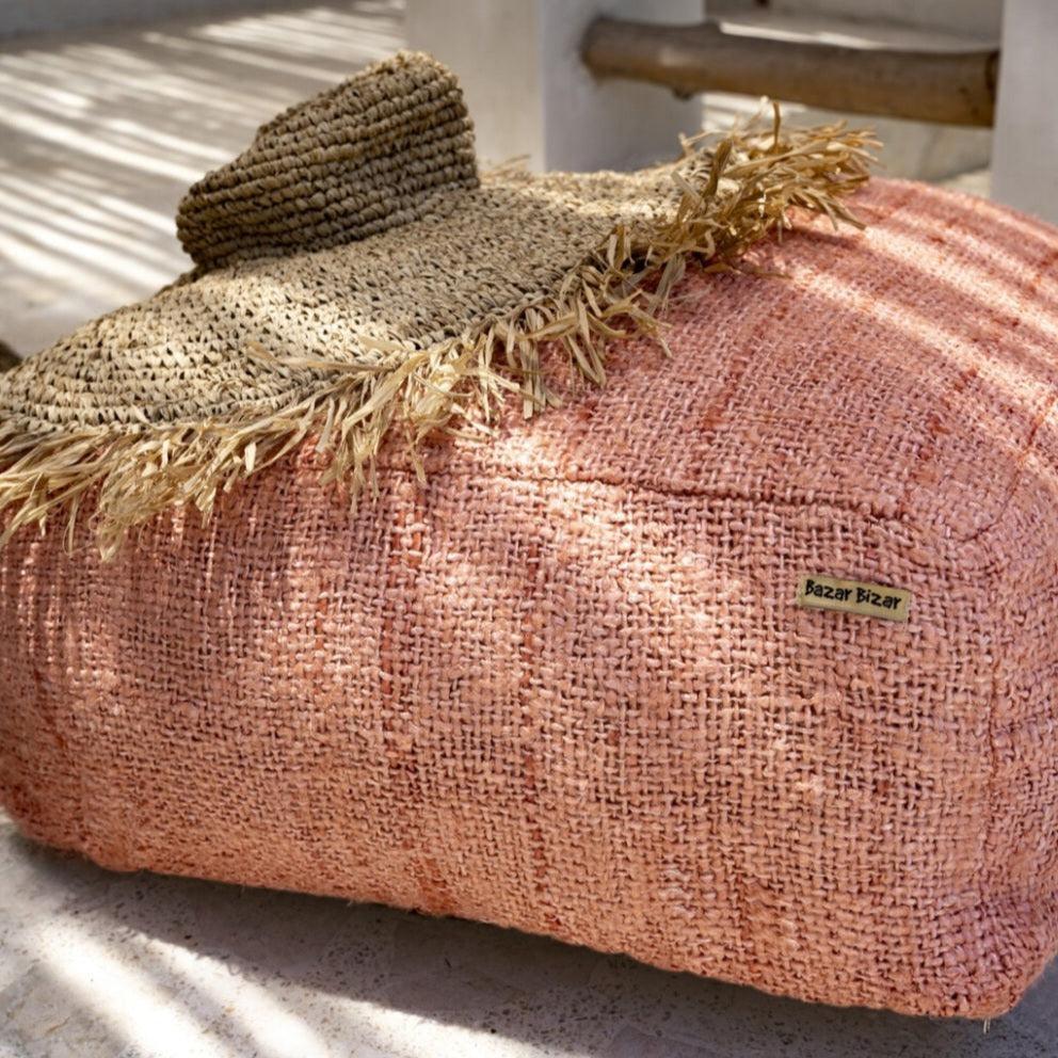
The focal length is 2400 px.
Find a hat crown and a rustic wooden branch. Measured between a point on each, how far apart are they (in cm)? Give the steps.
Hat crown: at (336, 167), depth ~ 141.2 cm
Rustic wooden branch: at (799, 69), depth ~ 232.7 cm
Difference in the image plane ~ 44.3 cm
Depth difference = 232.7 - 141.2 = 91.5 cm
Total distance = sqrt(difference in the image plane**2 + depth difference**2) = sqrt(44.3**2 + 91.5**2) = 101.7 cm
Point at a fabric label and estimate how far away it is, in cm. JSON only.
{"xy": [853, 597], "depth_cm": 112.0}
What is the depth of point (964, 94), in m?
2.163
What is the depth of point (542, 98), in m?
2.510
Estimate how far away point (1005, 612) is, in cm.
111.5
